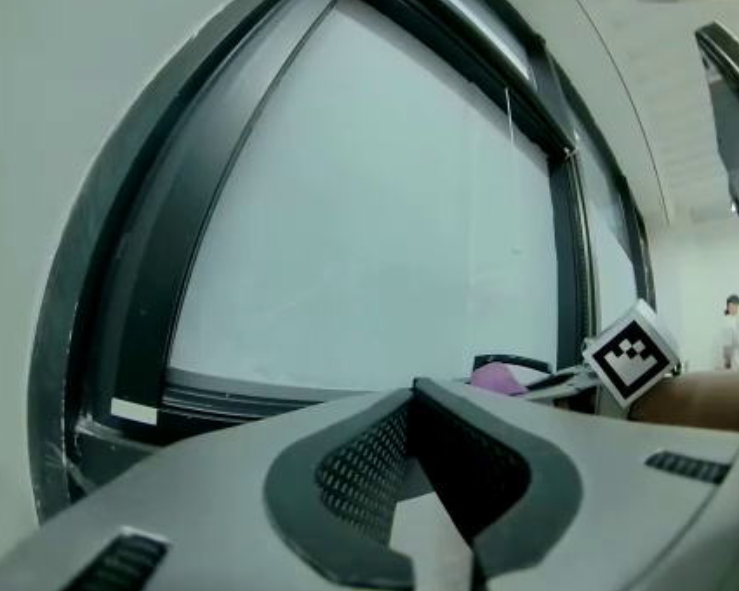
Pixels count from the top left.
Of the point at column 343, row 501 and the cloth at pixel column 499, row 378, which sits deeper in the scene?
The cloth at pixel column 499, row 378
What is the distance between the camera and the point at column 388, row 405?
9.6 centimetres
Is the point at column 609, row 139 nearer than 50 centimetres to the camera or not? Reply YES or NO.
NO
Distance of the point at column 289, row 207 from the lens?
30.1 centimetres
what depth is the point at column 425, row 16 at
36.1 centimetres
